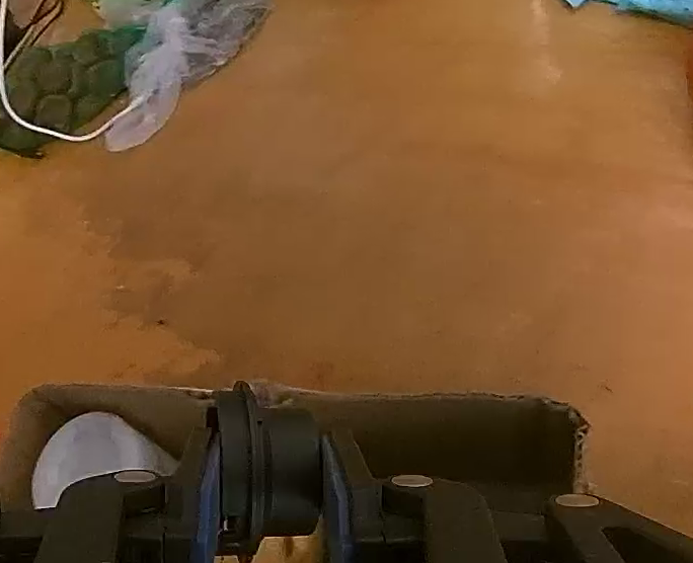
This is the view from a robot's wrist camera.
Seen from the camera, which is farther off, the black plug at <279, 480> or the spot at <460, 439>? The spot at <460, 439>
does the spot at <260, 166> sit closer to the lens than the spot at <553, 187> does No
How much more distant from the viewpoint is the spot at <353, 310> than the spot at <196, 505> (cm)? Approximately 26.8 cm
Find the distance between the spot at <357, 209> and the camera. Use cm. Approximately 40.4 cm
Checking: how far is the black plug at <279, 480> from the spot at <629, 233> (cm)? Approximately 26.0 cm
Find the depth of the spot at <629, 233>. Use cm. Approximately 33.3 cm
